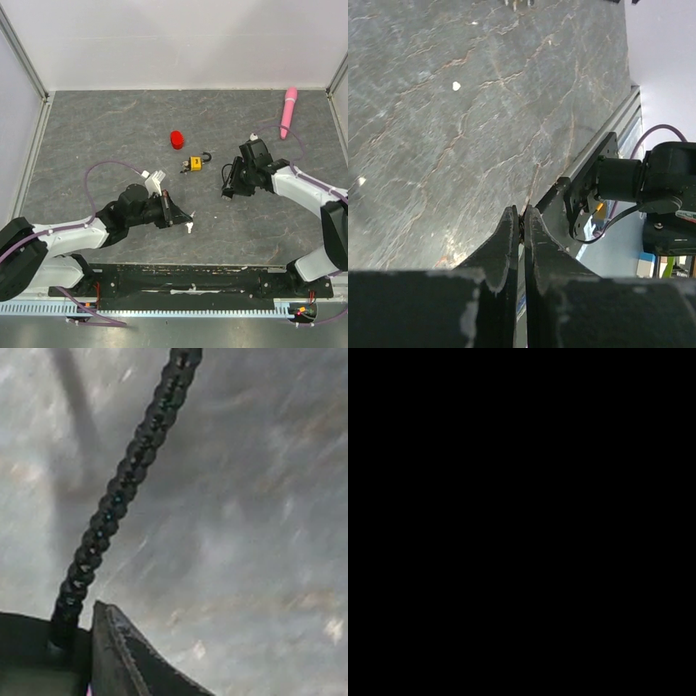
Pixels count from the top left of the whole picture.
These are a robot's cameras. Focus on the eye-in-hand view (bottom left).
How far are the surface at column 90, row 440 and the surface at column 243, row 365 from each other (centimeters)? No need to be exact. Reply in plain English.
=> The surface at column 90, row 440 and the surface at column 243, row 365 are 4 cm apart.
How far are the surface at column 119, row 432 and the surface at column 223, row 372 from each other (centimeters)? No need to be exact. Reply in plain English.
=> The surface at column 119, row 432 and the surface at column 223, row 372 are 3 cm apart.
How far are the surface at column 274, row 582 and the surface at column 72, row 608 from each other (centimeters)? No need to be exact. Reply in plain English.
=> The surface at column 274, row 582 and the surface at column 72, row 608 are 6 cm apart.
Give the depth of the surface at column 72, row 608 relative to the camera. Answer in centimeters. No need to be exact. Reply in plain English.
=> The distance from the camera to the surface at column 72, row 608 is 14 cm.
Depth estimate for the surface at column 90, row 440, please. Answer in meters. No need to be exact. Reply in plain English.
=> The surface at column 90, row 440 sits 0.17 m from the camera.
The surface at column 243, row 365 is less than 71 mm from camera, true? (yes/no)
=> no
